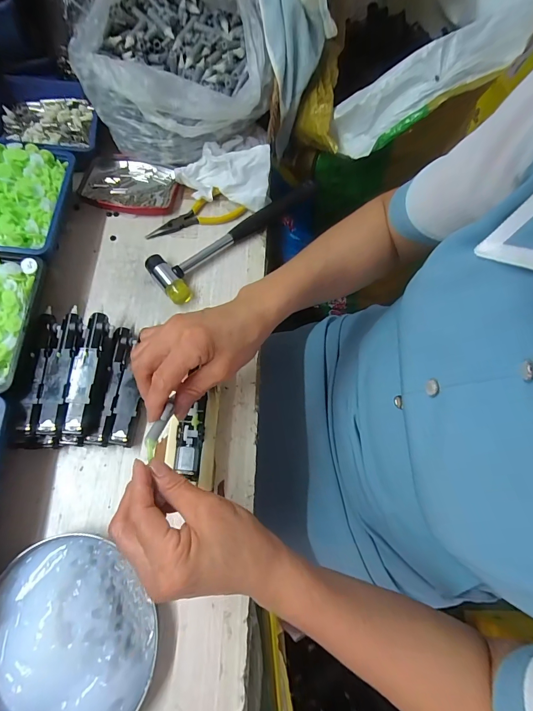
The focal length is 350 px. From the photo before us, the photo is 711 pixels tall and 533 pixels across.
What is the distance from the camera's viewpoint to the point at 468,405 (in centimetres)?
23.9

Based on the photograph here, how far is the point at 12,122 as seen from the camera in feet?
1.342

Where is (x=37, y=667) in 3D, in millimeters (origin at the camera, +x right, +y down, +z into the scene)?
(-171, 230, 252)

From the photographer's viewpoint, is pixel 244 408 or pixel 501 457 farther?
pixel 244 408

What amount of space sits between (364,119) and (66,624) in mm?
580

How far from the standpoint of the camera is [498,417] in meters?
0.223

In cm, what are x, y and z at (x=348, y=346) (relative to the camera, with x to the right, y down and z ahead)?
(9.6, -1.3, 44.2)

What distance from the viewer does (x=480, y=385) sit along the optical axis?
23.4cm

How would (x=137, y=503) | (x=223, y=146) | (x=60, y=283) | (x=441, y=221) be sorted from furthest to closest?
(x=223, y=146) → (x=60, y=283) → (x=441, y=221) → (x=137, y=503)

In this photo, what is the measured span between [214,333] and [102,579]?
0.233m

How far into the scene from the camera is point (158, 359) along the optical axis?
254 millimetres

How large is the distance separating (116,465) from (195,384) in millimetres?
137

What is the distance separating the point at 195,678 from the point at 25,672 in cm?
12.7

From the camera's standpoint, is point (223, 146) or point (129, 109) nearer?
point (129, 109)

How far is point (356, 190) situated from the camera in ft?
1.767

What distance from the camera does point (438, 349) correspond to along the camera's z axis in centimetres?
25.9

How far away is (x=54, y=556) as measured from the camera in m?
0.282

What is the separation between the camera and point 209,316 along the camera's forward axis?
26.4 centimetres

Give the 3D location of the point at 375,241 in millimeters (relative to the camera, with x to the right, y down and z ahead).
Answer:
(99, -109, 339)

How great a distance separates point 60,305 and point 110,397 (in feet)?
0.471

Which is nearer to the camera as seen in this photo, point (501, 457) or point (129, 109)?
point (501, 457)

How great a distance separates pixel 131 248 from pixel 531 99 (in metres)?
0.370

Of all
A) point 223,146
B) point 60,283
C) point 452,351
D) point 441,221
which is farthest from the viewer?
point 223,146
